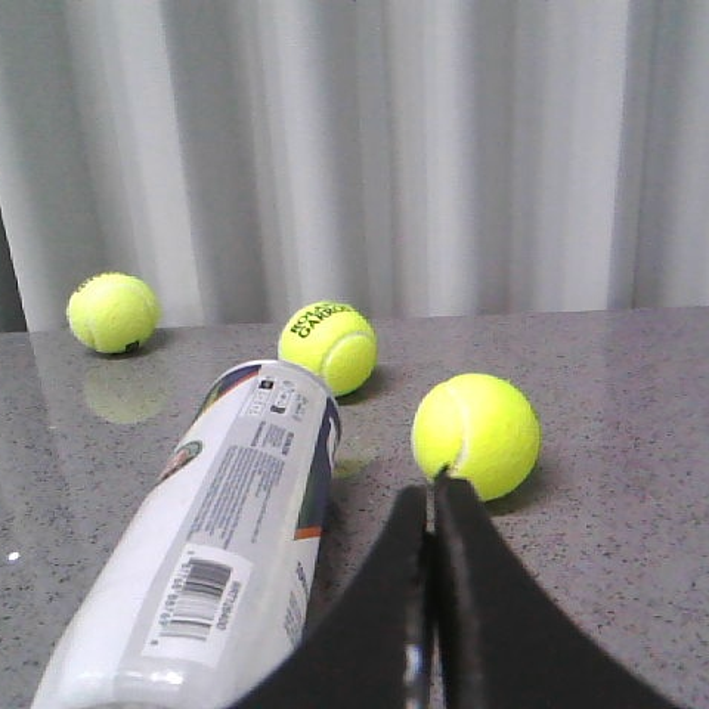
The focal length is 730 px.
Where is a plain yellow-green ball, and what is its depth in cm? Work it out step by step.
Position in the image: (476, 436)
Edge pixels: (417, 409), (537, 457)
Size in pixels = √((537 − 417)² + (457 − 409)²) = 129 px
Physical size ≈ 6.7 cm
Distance = focal length × physical size / size in pixels = 730 × 6.7 / 129 = 37.9 cm
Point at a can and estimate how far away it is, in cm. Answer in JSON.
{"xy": [214, 547], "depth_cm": 24.4}
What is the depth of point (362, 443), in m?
0.45
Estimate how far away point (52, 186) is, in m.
0.65
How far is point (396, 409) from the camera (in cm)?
49.4
